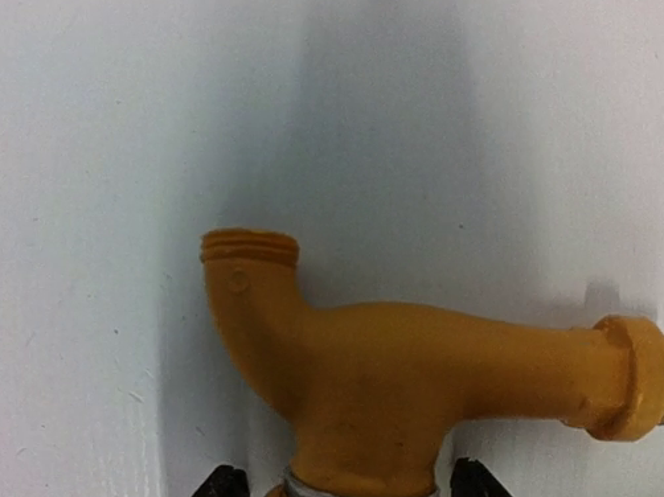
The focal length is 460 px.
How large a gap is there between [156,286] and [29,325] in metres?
0.044

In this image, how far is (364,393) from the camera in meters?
0.077

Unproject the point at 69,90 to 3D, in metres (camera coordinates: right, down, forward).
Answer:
(-0.077, -0.047, 0.114)

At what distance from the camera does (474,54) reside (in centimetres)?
10.7

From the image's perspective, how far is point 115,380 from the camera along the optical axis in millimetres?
106

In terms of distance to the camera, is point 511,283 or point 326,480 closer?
point 326,480

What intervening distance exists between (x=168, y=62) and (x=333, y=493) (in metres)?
0.112

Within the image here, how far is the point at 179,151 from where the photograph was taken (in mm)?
110

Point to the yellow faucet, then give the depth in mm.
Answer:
(437, 377), 77 mm

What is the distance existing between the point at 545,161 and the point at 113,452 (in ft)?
0.447

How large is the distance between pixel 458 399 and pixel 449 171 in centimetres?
5.4

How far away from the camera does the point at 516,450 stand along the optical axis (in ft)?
0.325

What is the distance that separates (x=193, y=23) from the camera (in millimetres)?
113

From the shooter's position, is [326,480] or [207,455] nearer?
[326,480]

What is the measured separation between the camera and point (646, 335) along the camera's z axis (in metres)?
0.080

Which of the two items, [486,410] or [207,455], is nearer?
[486,410]

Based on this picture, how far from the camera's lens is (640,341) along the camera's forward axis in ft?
0.260

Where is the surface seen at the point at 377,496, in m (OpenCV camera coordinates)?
(0.008, 0.045, 0.074)
